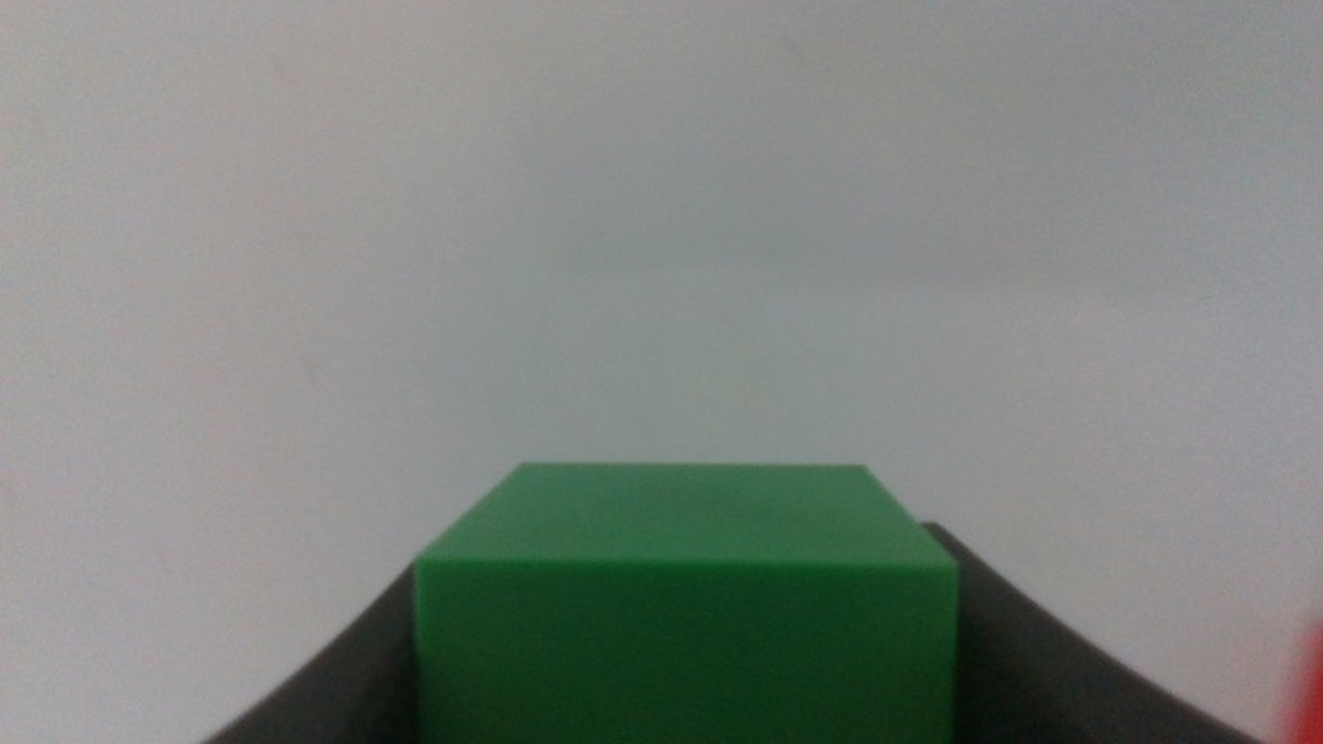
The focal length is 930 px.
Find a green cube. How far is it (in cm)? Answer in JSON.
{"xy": [668, 602], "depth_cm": 9.3}
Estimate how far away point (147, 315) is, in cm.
21.1
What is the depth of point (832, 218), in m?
0.217
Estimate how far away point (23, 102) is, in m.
0.206
